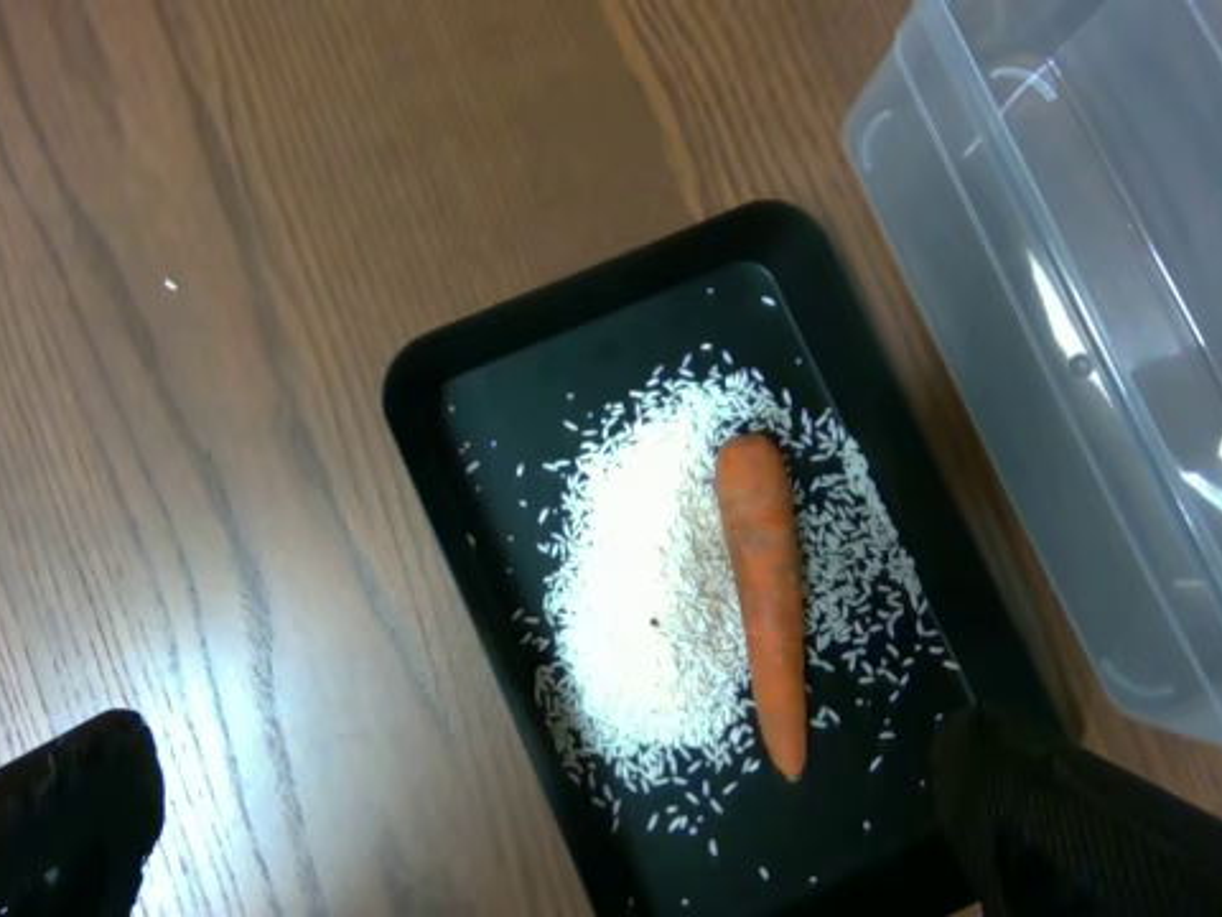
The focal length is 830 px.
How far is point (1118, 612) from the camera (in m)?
0.313
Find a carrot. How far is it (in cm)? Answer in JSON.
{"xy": [754, 487], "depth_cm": 32.6}
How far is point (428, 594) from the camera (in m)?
0.341
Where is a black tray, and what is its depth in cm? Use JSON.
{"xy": [546, 357], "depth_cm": 35.4}
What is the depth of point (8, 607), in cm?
33.4
